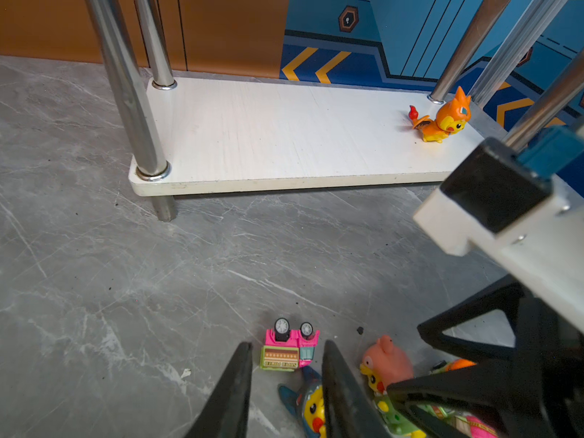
the blue-hooded yellow figurine at (311, 406) side-to-side offset: 0.019 m right
gripper lateral delta to the overturned pink car at (289, 349): 0.004 m right
